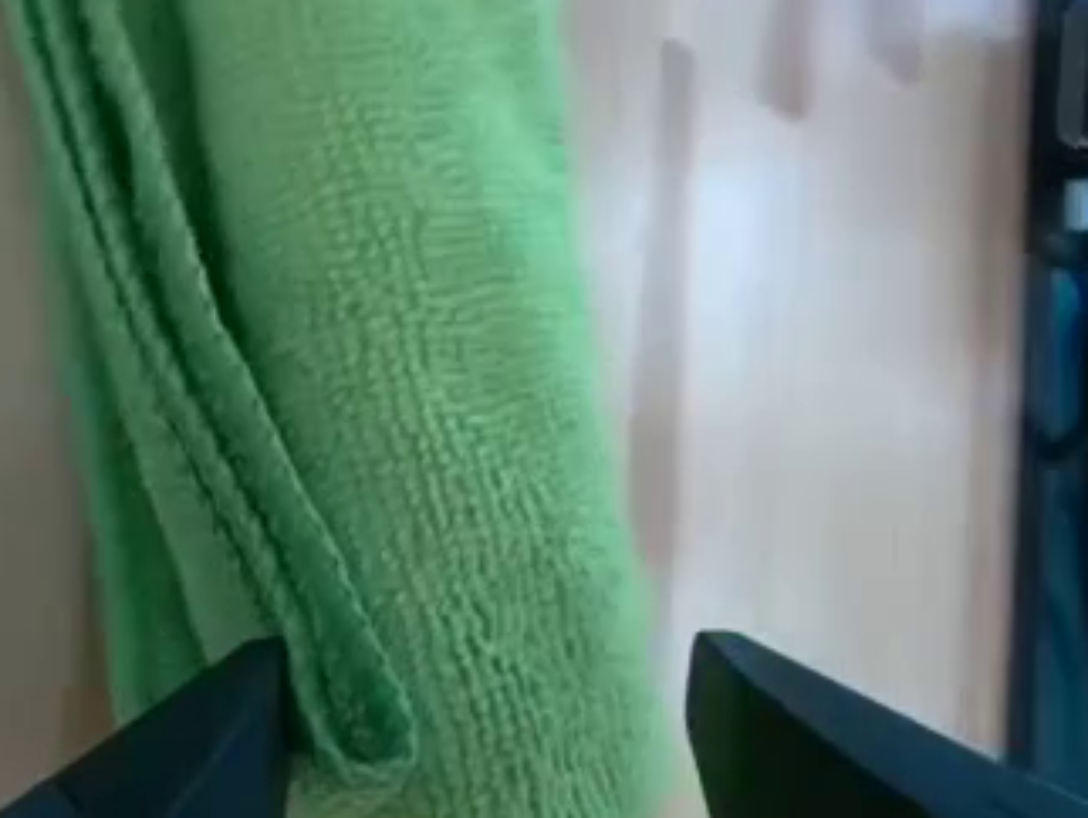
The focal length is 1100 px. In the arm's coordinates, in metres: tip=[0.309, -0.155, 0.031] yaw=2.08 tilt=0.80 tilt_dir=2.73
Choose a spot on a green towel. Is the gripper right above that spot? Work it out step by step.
Green towel: at (288, 38)
Going straight down, the gripper lands at: (462, 683)
Offset right in the picture: about -0.014 m
Offset up in the picture: about 0.070 m
Picture right, in the arm's axes = (cos(yaw), sin(yaw)) = (cos(2.08), sin(2.08)) = (-0.487, 0.873)
Picture up, in the arm's axes = (-sin(yaw), cos(yaw)) = (-0.873, -0.487)
Move = offset right * picture right + offset up * picture up = -0.014 * (-0.487, 0.873) + 0.070 * (-0.873, -0.487) = (-0.054, -0.046) m
New position = tip + move = (0.309, -0.155) + (-0.054, -0.046) = (0.255, -0.201) m
Length of the move = sqrt((-0.054)^2 + (-0.046)^2) = 0.071 m
Lined up (within 0.02 m)? 0.071 >= 0.02, so no
